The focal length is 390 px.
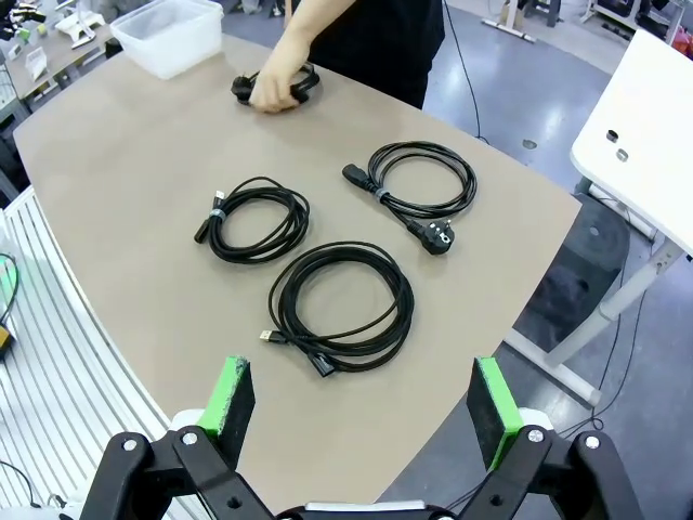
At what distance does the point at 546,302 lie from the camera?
49.11 inches

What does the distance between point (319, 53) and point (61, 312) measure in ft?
2.535

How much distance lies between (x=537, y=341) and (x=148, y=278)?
4.158 feet

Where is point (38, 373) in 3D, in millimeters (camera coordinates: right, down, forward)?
(-584, 195, 554)

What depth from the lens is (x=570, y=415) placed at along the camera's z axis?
1151mm

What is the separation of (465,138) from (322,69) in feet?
1.084

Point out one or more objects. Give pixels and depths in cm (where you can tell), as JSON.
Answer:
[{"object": "large coil", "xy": [341, 302], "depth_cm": 45.4}, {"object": "small coil", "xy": [258, 221], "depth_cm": 52.0}, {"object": "plug cable", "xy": [423, 180]}]

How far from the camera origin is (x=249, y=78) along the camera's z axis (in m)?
0.661

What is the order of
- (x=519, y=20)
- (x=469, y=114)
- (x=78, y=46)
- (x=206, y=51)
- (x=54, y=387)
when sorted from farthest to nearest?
(x=519, y=20) → (x=469, y=114) → (x=78, y=46) → (x=206, y=51) → (x=54, y=387)

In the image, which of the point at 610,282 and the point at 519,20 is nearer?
the point at 610,282

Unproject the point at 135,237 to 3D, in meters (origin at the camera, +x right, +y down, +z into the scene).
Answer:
(-0.312, -0.047, 0.517)

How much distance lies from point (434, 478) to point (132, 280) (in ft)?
3.553

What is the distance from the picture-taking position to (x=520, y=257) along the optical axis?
478mm

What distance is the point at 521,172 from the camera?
555 millimetres

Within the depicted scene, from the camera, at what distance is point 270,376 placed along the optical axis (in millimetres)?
410

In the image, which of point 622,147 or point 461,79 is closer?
point 622,147

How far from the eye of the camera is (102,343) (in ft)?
1.924

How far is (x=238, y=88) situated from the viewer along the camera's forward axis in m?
0.649
